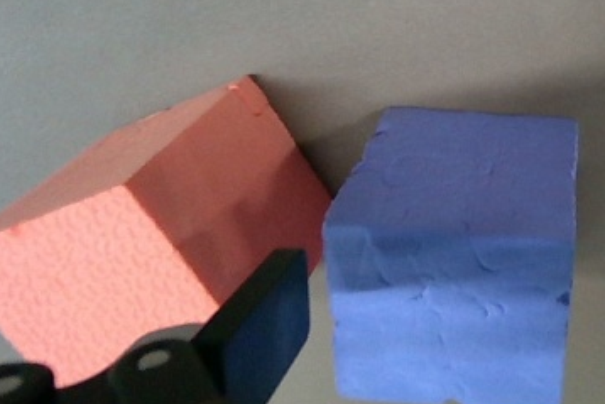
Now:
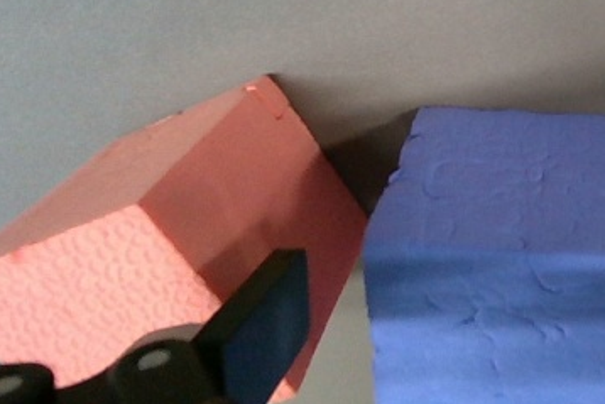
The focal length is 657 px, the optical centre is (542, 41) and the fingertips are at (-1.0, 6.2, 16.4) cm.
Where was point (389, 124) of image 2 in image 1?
[359, 122]
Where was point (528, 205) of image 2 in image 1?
[475, 194]
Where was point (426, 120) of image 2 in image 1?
[391, 119]
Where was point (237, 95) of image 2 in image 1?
[220, 93]
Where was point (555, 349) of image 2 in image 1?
[495, 324]
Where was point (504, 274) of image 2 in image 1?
[449, 255]
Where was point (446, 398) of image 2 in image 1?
[399, 370]
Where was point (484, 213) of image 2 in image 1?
[434, 201]
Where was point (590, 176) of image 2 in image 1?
[534, 171]
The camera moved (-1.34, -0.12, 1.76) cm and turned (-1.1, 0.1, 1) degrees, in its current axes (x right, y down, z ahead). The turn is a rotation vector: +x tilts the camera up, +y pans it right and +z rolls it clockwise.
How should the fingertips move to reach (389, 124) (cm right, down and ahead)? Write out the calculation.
Match in image 1: (359, 122)
Lens distortion: small
Corrected for the turn = (359, 122) rotated by (1.1, -0.1, -1) degrees = (360, 112)
Parallax in x = 360 - 389 = -29 px
Pixels from centre = 360 - 542 = -182 px
Depth = (focal length · move right - pixels from centre · move ahead) / parallax = (657 · (-1.34) - (-182) · 1.76) / (-29) = (-880.38 - (-320.32)) / (-29) = -560.06 / (-29) = 19.3 cm
Right of the camera = (x - centre x) · depth / focal length = (389 - 542) · 19.3 / 657 = -4.5 cm
Down from the camera = (y - centre y) · depth / focal length = (124 - 41) · 19.3 / 657 = 2.4 cm
Offset = (right, down, depth) - fingertips = (-4.5, 2.4, 19.3) - (-1.0, 6.2, 16.4) = (-3.5, -3.8, 2.9) cm
Between the fingers? no
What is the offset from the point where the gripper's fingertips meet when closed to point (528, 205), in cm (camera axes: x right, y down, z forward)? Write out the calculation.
Match in image 1: (475, 194)
Lens distortion: small
Corrected for the turn = (475, 194) rotated by (1.1, -0.1, -1) degrees = (477, 182)
Parallax in x = 477 - 528 = -51 px
Pixels from centre = 477 - 542 = -65 px
Depth = (focal length · move right - pixels from centre · move ahead) / parallax = (657 · (-1.34) - (-65) · 1.76) / (-51) = (-880.38 - (-114.4)) / (-51) = -765.98 / (-51) = 15.0 cm
Right of the camera = (x - centre x) · depth / focal length = (528 - 542) · 15.0 / 657 = -0.3 cm
Down from the camera = (y - centre y) · depth / focal length = (205 - 41) · 15.0 / 657 = 3.7 cm
Offset = (right, down, depth) - fingertips = (-0.3, 3.7, 15.0) - (-1.0, 6.2, 16.4) = (0.7, -2.5, -1.4) cm
Between the fingers? no
